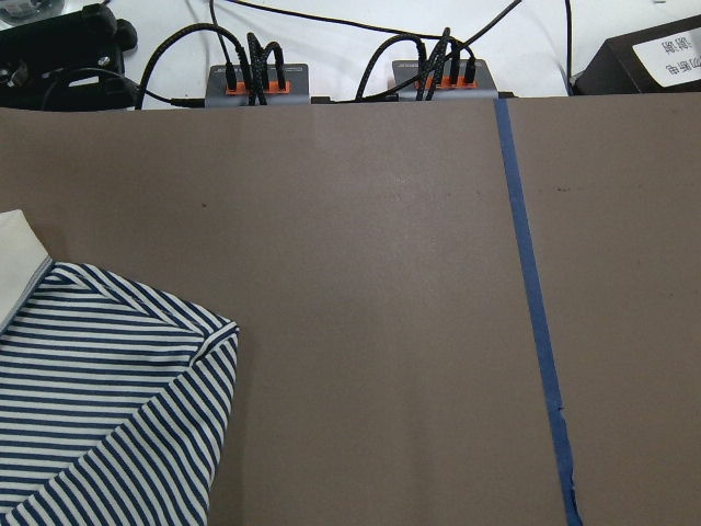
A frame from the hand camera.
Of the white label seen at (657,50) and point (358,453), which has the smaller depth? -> point (358,453)
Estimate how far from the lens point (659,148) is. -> 37.3cm
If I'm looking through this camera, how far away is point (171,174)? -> 34.7cm
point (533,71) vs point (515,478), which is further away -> point (533,71)
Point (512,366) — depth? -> 31.3cm
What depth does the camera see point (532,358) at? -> 31.6cm
